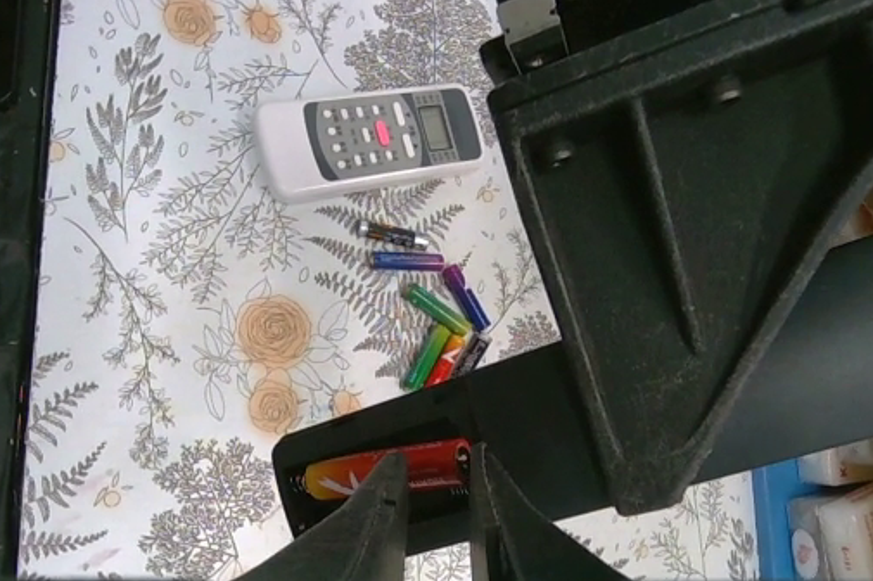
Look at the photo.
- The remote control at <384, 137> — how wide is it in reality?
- 2.1 in, roughly.
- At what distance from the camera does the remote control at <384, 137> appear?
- 15.1 in, roughly.
